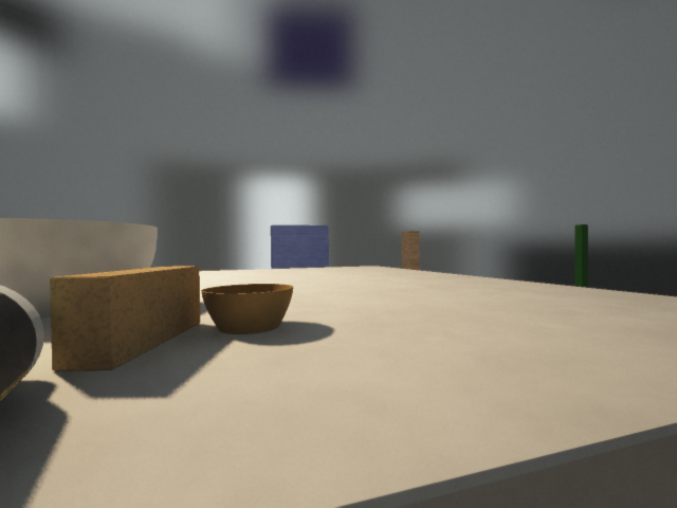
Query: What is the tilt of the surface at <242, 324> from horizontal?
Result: 63°.
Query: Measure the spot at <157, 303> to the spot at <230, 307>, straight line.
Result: 1.7 inches.
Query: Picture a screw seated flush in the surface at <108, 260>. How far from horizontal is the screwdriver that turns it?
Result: 16°.
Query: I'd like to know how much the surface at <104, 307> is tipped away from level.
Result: 90°.
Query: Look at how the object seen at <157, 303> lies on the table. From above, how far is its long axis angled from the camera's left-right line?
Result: 90°.
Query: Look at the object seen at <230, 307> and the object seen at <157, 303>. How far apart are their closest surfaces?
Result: 0.4 inches.
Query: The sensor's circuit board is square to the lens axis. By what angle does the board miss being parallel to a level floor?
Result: 89°.
